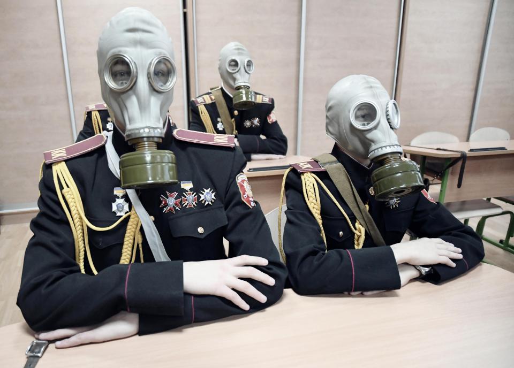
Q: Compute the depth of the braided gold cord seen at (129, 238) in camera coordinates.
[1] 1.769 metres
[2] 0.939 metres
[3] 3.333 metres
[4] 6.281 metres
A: [2] 0.939 metres
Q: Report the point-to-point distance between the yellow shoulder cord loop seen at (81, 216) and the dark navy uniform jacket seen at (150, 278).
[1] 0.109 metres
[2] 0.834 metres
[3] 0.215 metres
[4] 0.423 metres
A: [3] 0.215 metres
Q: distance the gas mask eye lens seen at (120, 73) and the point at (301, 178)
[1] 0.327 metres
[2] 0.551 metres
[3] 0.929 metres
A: [2] 0.551 metres
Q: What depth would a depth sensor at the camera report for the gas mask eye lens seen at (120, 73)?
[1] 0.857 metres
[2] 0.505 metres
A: [1] 0.857 metres
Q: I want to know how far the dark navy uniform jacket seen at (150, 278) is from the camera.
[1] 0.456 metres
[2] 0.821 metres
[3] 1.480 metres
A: [2] 0.821 metres
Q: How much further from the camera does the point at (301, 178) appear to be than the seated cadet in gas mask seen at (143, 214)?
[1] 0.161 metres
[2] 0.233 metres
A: [2] 0.233 metres
